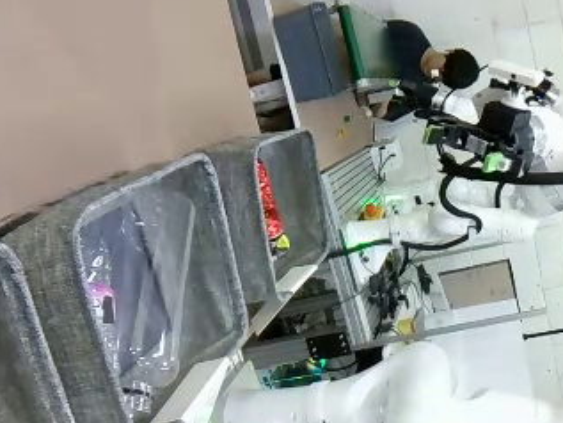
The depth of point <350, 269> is 2.17 m.
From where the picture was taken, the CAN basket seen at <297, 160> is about 1.10 m away.
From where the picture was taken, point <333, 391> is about 1.04 m away.
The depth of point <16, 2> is 0.60 m.
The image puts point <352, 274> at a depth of 2.16 m.
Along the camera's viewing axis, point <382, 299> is 2.45 m out.
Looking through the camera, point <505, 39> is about 3.45 m away.
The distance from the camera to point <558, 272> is 3.56 m.
